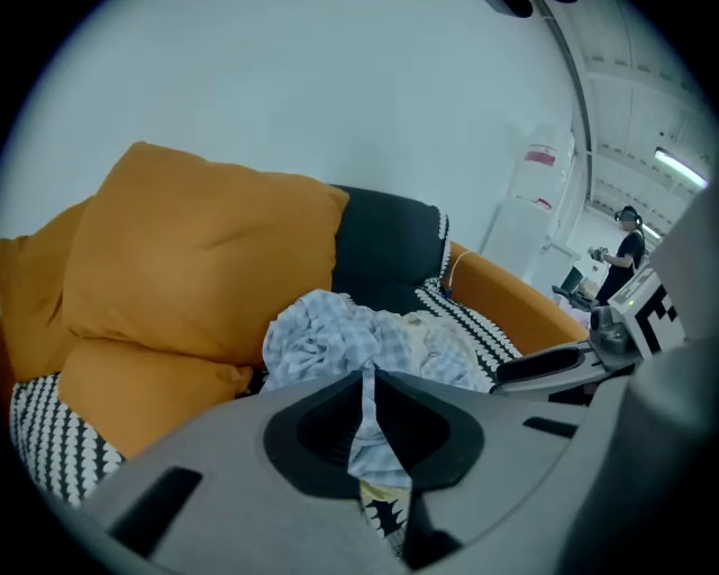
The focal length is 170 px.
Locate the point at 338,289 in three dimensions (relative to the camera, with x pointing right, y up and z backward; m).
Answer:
(-0.072, -0.009, -0.476)

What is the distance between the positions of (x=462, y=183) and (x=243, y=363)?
2.853 feet

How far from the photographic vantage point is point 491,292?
0.463m

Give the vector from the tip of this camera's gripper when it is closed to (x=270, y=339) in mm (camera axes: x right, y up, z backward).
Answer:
(-123, -12, -78)

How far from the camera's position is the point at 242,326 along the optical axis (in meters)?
0.174

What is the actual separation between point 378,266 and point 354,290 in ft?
0.335

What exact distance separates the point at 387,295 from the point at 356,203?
0.888 feet

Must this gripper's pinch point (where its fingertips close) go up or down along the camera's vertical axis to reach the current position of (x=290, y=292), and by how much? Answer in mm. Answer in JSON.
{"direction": "up", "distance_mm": 45}

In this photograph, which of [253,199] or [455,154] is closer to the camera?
[253,199]

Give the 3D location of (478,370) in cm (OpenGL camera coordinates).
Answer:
(24.1, -17.8, -30.0)

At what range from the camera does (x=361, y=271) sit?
49.5cm

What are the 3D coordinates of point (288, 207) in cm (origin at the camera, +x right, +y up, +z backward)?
(-11.2, 11.7, -22.6)

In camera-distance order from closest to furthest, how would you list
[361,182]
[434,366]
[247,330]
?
1. [247,330]
2. [434,366]
3. [361,182]

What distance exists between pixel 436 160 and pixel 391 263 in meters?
0.413

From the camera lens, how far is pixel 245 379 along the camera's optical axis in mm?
179

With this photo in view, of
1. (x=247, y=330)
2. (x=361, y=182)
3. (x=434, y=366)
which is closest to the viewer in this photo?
(x=247, y=330)

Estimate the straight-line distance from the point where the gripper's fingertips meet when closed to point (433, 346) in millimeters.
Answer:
258

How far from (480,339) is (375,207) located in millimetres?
465

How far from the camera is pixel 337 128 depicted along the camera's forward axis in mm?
346

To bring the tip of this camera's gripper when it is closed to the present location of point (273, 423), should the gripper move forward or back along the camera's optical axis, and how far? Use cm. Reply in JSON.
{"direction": "back", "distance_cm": 5.9}

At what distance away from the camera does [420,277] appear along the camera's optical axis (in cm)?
59.8

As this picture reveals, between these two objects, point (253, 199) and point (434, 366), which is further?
point (434, 366)

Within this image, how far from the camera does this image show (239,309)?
0.570 ft

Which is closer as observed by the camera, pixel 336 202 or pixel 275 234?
pixel 275 234

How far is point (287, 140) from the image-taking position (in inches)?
12.55

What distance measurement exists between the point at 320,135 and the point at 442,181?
0.455 m

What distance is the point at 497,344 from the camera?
1.287 ft
